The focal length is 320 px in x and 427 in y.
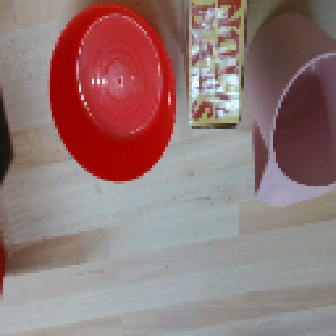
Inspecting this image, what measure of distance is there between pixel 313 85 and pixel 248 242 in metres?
0.163

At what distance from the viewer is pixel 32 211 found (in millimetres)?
384

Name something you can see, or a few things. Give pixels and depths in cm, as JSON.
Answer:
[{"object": "snack bar", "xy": [219, 64], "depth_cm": 20.3}, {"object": "cup", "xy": [298, 111], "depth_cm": 31.9}, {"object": "bowl", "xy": [114, 90], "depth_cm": 33.0}]

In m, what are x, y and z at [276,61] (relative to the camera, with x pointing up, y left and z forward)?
(0.062, -0.085, 0.256)

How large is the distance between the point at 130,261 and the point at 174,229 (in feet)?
0.219

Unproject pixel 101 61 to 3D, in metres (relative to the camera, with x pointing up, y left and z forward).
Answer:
(0.078, 0.067, 0.321)

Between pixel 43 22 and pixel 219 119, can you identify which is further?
pixel 43 22

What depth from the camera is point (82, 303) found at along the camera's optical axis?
1.432ft

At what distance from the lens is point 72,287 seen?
42.7cm

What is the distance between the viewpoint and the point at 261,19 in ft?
1.012

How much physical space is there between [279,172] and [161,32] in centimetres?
14.7

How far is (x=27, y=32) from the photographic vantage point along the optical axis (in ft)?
1.024

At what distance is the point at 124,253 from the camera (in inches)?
16.04

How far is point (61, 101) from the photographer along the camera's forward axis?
12.29 inches

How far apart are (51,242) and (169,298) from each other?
16.1cm

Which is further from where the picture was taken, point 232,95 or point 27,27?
point 27,27

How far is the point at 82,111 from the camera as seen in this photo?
0.333 m
